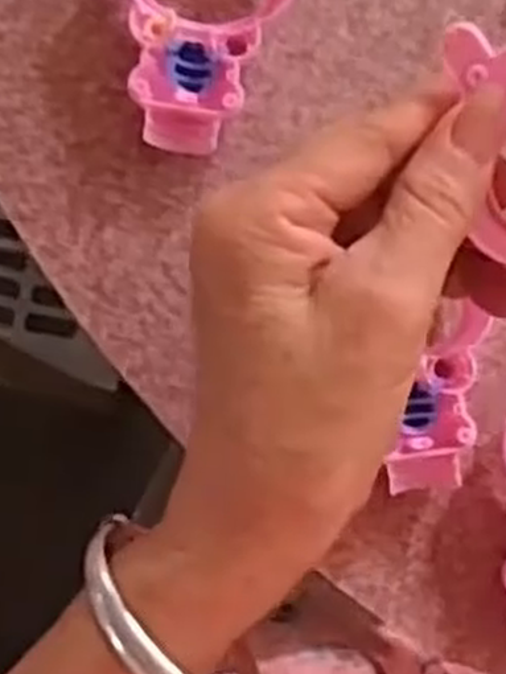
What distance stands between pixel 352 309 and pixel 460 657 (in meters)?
0.169

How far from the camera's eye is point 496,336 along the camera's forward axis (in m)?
0.365

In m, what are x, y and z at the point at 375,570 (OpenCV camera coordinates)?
(0.042, 0.079, 0.354)

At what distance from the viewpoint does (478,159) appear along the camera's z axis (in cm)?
25.2

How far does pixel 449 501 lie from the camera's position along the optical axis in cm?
35.6

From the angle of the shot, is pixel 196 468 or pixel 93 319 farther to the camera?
pixel 93 319

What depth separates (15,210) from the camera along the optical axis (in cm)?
36.5

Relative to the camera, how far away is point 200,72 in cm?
36.1

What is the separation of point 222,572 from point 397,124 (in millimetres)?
114

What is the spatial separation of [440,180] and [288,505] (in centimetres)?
8.4

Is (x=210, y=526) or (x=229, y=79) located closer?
(x=210, y=526)

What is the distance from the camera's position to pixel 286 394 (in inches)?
9.28

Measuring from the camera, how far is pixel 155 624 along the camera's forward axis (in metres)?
0.250

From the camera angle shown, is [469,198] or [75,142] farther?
[75,142]

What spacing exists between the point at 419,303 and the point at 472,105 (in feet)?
0.168

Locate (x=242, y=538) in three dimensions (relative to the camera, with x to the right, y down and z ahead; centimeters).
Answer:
(-0.2, 4.6, 24.1)

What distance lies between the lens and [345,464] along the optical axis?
23.9cm

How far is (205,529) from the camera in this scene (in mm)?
245

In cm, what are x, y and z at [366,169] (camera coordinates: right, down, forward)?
(2.7, -4.0, 25.2)

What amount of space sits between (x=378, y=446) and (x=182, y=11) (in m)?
0.196

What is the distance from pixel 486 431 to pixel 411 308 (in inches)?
5.35
